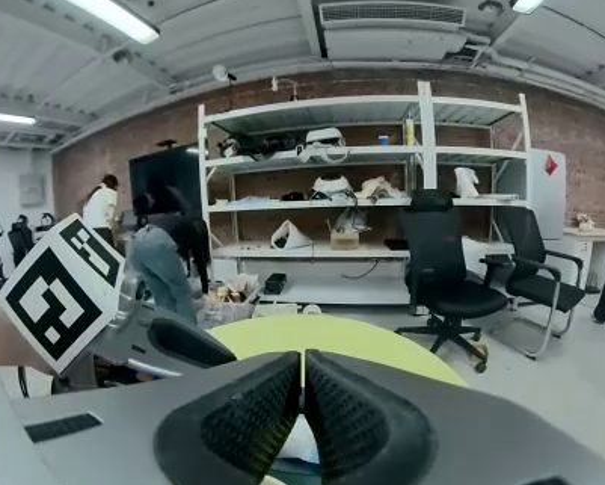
> Camera distance of the spot at pixel [399, 240]? I need it in meters. Round it. Number only.
2.1
> Measure how much further back the spot at pixel [133, 92] is relative to the spot at pixel [459, 156]. I need it in meters. Round it. Number only.
0.8
> depth check: the spot at pixel [228, 315] beyond the spot at pixel [267, 331]?
yes
> the camera and the spot at pixel [483, 189] more than 3.7 m apart?
no
> The spot at pixel [459, 156] to the spot at pixel [133, 92], how far? I need it in meters. Round it. Number only.
4.4
